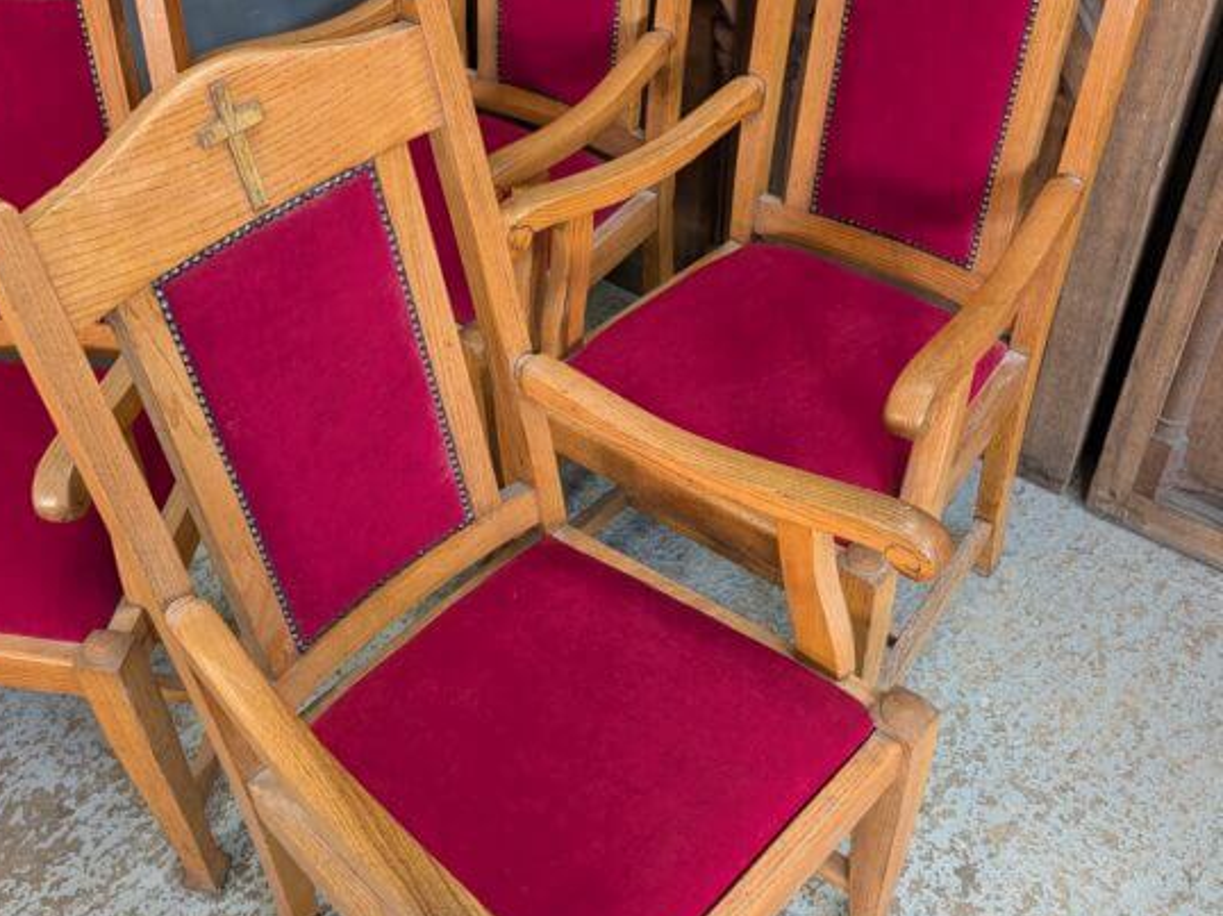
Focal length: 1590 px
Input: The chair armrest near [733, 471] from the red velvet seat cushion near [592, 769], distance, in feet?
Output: about 0.9 ft
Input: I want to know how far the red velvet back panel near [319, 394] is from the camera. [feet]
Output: about 4.3 ft
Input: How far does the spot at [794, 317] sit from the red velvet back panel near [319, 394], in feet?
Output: about 2.0 ft
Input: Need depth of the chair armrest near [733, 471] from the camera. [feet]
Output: about 4.3 ft
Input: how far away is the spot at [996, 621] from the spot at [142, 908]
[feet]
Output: about 3.5 ft
